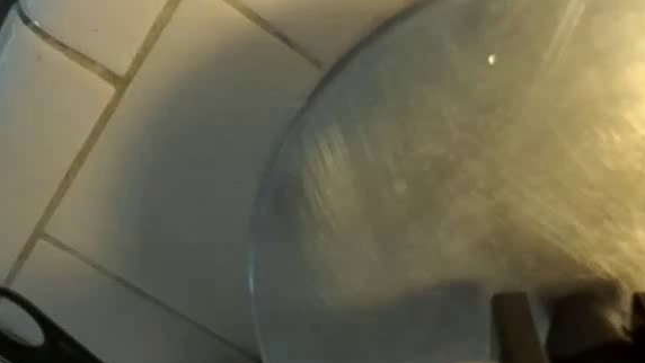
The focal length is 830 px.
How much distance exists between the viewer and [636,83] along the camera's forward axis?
0.163 meters

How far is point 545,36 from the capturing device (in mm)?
165

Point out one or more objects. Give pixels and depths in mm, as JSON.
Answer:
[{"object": "round silvery lid", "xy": [487, 162], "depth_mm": 175}]

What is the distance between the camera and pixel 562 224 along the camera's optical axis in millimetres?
175

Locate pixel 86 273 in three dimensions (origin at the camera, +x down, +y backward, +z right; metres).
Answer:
(0.034, -0.314, -0.085)

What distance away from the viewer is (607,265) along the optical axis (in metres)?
0.175

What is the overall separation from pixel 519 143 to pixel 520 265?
28 millimetres

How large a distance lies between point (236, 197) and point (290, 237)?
0.328 ft

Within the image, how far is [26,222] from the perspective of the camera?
0.309 metres

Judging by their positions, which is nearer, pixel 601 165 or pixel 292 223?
pixel 601 165

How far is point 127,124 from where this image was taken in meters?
0.286

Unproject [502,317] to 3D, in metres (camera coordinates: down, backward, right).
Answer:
(0.025, -0.151, 0.034)

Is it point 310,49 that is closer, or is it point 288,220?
point 288,220

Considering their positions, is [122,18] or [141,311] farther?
[141,311]

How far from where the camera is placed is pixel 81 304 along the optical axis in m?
0.322

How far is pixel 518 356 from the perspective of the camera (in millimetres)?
133

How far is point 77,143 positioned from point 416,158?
15.1 centimetres
